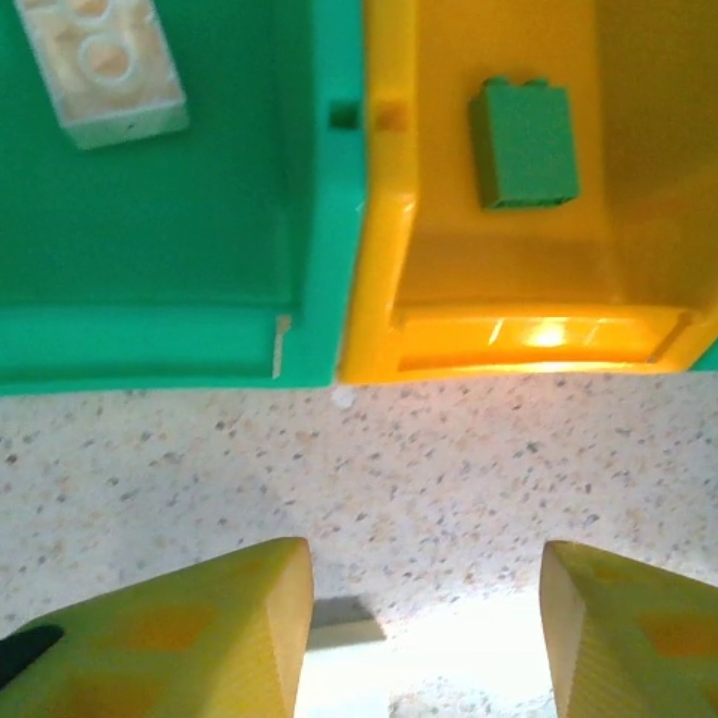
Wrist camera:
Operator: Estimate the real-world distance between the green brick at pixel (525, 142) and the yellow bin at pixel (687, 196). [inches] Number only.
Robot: 2.2
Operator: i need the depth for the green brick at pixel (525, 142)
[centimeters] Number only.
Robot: 19.5
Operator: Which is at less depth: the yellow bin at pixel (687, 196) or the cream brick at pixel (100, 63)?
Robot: cream brick
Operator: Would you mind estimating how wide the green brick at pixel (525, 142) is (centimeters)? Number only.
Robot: 3.5
